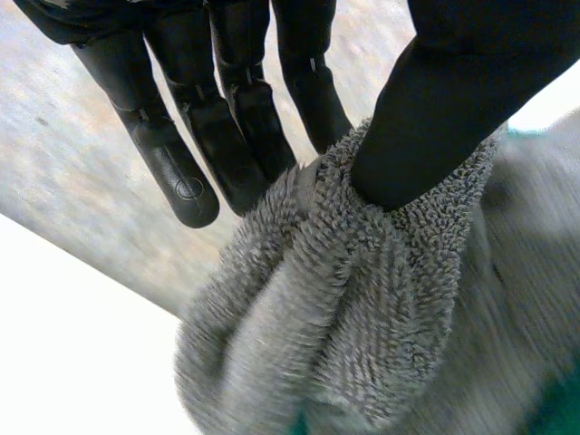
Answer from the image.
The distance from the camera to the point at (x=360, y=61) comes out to 17.6 inches.
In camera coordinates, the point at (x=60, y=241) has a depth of 17.4 inches.
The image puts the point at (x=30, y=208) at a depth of 17.2 inches.
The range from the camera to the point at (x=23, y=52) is 16.6 inches.
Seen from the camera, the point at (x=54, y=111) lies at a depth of 16.9 inches.
